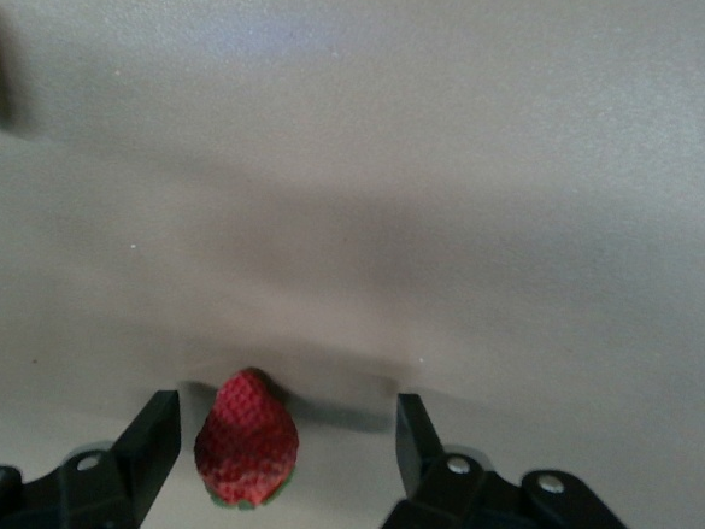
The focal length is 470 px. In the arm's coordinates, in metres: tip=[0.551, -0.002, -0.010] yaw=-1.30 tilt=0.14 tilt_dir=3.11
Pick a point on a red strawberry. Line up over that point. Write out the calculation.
Red strawberry: pixel (245, 450)
Spot straight below the gripper: (291, 411)
Error right in the image ≈ -0.011 m
Error up in the image ≈ 0.004 m
Image right, in the arm's axes = (cos(yaw), sin(yaw)) = (cos(-1.30), sin(-1.30)) = (0.267, -0.964)
Image up, in the arm's axes = (-sin(yaw), cos(yaw)) = (0.964, 0.267)
Move = error right × image right + error up × image up = -0.011 × (0.267, -0.964) + 0.004 × (0.964, 0.267) = (0.001, 0.012) m
Goal = tip + move = (0.551, -0.002) + (0.001, 0.012) = (0.552, 0.010) m
Distance to move = √(0.001² + 0.012²) = 0.012 m
Lined up to begin with (within 0.02 m)? 0.012 < 0.02, so yes
